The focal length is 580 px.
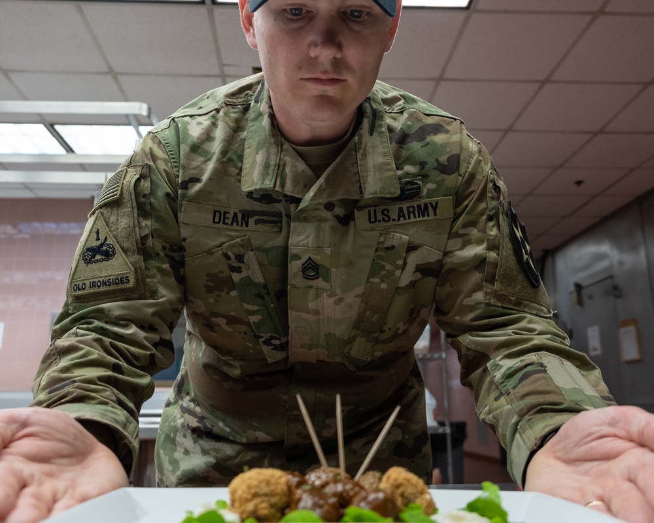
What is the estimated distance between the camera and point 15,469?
579mm

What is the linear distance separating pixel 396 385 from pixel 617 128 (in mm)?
3910

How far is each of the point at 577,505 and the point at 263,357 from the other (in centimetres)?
65

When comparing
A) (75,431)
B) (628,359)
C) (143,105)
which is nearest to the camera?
(75,431)

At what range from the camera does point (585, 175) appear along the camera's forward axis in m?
5.14

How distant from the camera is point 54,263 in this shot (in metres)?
5.48

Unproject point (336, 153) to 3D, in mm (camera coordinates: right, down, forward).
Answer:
(18, -206, 1112)

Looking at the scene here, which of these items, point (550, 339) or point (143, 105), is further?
point (143, 105)

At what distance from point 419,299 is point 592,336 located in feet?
20.5

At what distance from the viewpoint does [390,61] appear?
3617 millimetres

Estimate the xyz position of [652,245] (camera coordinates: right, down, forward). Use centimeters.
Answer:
(305, -15, 546)

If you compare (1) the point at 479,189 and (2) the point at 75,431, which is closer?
(2) the point at 75,431

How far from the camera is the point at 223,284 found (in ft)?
3.49

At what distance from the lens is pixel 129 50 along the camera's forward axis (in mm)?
3520

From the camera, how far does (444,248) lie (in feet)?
3.52

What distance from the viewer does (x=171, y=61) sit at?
3.63 m

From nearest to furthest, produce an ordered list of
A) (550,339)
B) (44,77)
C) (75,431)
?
(75,431), (550,339), (44,77)

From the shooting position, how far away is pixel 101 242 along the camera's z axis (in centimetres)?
96

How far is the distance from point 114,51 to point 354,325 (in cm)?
312

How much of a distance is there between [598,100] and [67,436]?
4112 mm

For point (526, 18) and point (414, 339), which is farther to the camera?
point (526, 18)

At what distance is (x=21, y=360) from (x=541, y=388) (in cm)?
543

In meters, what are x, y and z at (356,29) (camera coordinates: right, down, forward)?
(0.05, -0.37, 0.92)
